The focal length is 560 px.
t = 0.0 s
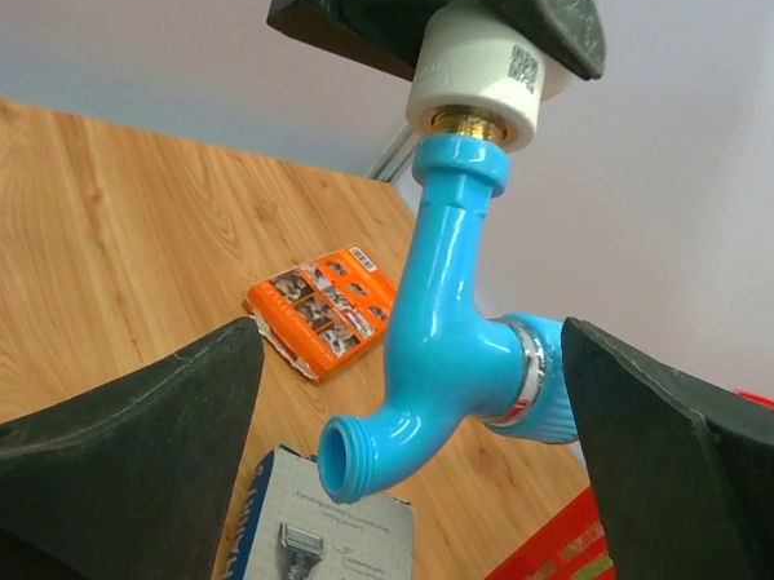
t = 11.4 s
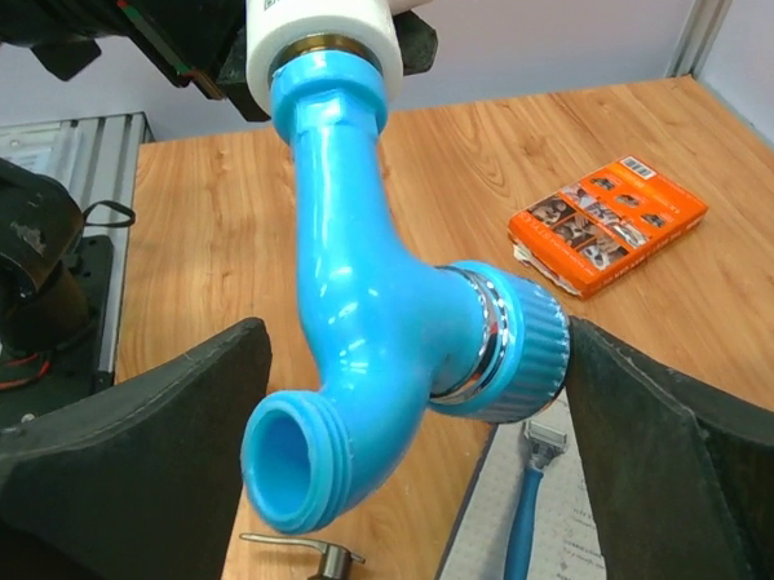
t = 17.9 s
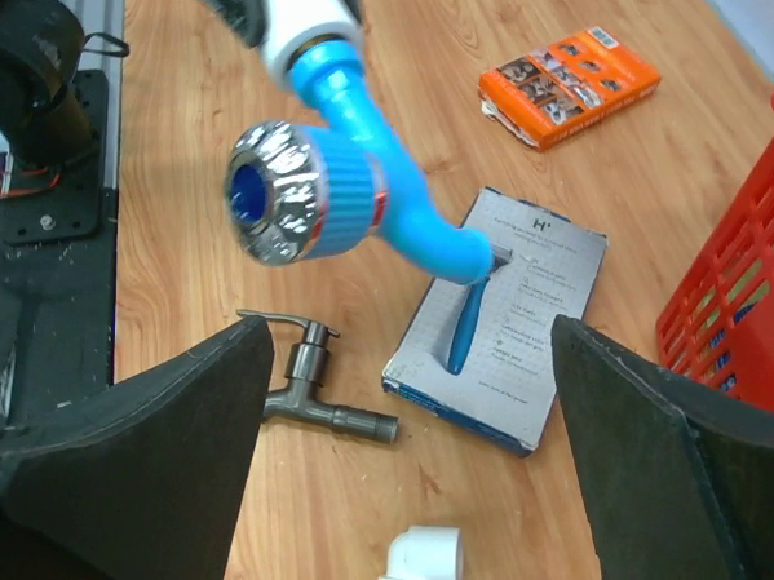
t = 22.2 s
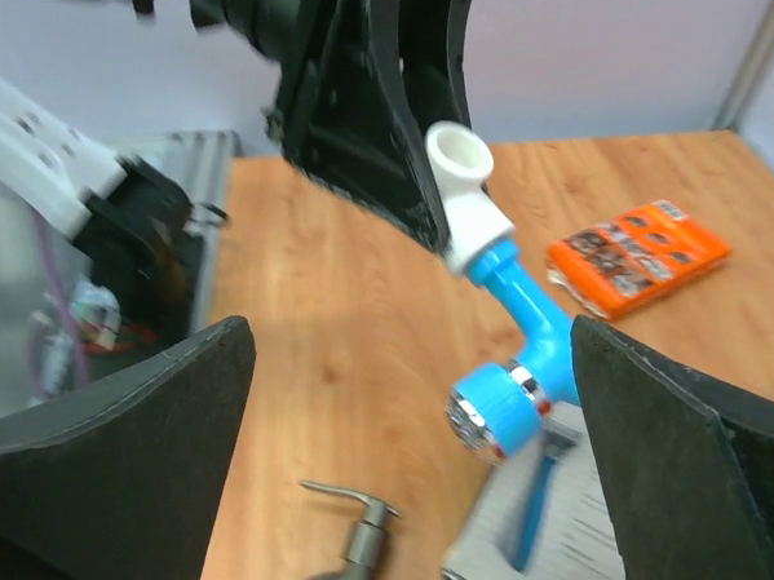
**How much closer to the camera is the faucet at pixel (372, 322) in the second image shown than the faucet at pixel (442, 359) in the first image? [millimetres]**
34

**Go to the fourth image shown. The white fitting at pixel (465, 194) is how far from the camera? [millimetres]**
250

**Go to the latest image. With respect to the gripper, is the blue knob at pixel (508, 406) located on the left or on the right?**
right

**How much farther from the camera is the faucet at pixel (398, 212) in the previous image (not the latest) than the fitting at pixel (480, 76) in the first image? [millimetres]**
32

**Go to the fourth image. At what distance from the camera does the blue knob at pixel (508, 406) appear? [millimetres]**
230

